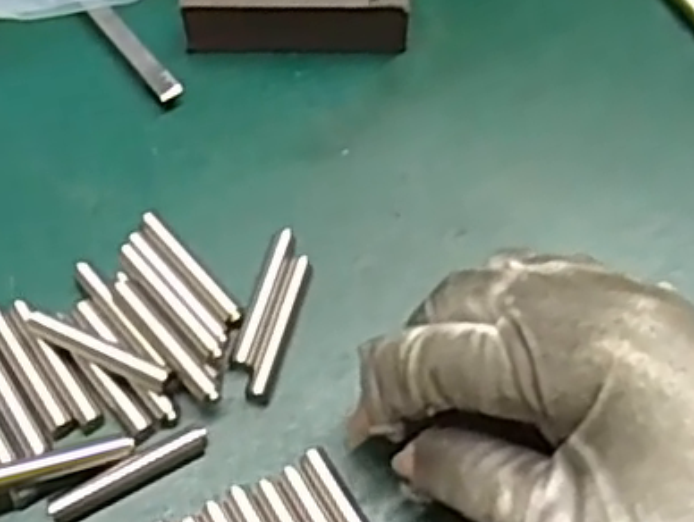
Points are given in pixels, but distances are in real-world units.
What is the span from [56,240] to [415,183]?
0.400 ft

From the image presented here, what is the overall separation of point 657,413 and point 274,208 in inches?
5.85

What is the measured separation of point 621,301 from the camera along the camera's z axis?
25.9 cm

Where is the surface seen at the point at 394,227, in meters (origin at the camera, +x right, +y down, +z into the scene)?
(0.015, -0.011, 0.341)

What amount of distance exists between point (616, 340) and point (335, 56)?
17.6 centimetres

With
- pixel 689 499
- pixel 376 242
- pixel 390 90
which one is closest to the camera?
pixel 689 499

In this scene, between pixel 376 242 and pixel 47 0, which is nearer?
pixel 376 242

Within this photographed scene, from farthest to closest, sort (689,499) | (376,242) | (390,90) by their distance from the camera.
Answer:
(390,90) → (376,242) → (689,499)

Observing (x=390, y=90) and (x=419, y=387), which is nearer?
(x=419, y=387)

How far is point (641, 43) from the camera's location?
385 mm

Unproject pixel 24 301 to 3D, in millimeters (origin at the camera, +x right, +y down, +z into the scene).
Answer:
(-102, 13, 321)

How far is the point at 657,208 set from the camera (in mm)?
352

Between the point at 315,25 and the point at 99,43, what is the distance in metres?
0.082

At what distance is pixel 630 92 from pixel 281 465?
0.185 m

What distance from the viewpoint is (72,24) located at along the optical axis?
0.380 metres

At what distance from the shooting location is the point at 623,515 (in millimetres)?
242

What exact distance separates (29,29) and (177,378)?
0.161 meters

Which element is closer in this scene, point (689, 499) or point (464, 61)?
point (689, 499)

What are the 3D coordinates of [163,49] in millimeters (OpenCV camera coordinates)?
(-68, -79, 375)

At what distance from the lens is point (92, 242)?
13.12 inches

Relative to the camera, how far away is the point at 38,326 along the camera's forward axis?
0.316 meters

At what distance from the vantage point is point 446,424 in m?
0.270

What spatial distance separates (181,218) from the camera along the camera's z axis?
0.341m
